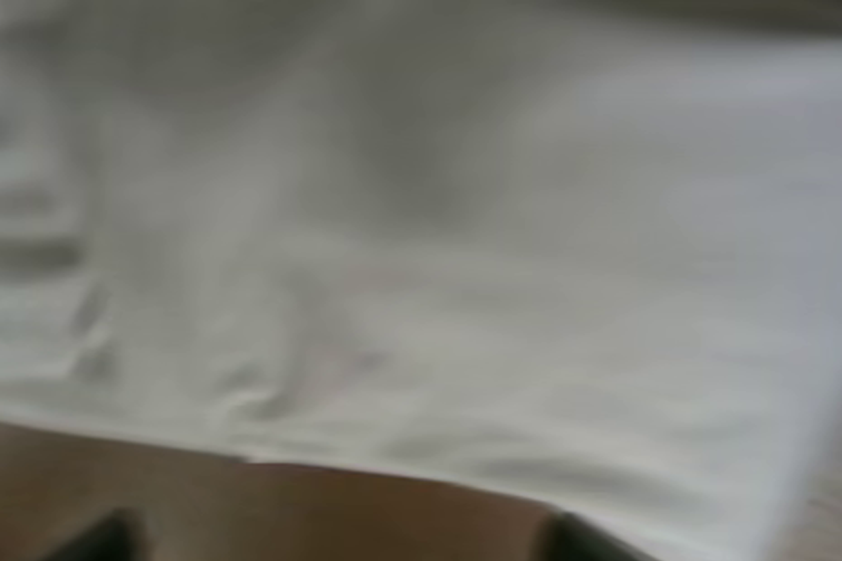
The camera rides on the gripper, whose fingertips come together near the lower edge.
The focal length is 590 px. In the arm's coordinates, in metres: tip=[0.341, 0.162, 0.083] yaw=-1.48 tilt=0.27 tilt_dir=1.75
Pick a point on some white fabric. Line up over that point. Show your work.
White fabric: pixel (495, 236)
Going straight down, the gripper lands at: (423, 310)
Offset right in the image ≈ 0.018 m
Offset up in the image ≈ 0.024 m
Image right, in the arm's axes = (cos(yaw), sin(yaw)) = (cos(-1.48), sin(-1.48)) = (0.091, -0.996)
Image up, in the arm's axes = (-sin(yaw), cos(yaw)) = (0.996, 0.091)
Move = offset right × image right + offset up × image up = 0.018 × (0.091, -0.996) + 0.024 × (0.996, 0.091) = (0.026, -0.016) m
New position = tip + move = (0.341, 0.162) + (0.026, -0.016) = (0.367, 0.146) m
Length of the move = √(0.026² + (-0.016)²) = 0.031 m
Lined up already (within 0.02 m)? 0.031 ≥ 0.02, so no
